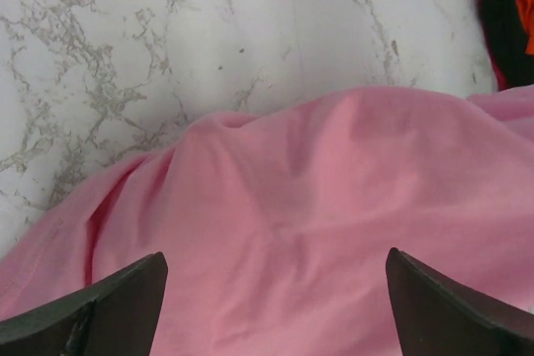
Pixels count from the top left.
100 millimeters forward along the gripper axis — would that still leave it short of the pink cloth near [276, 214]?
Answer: Nope.
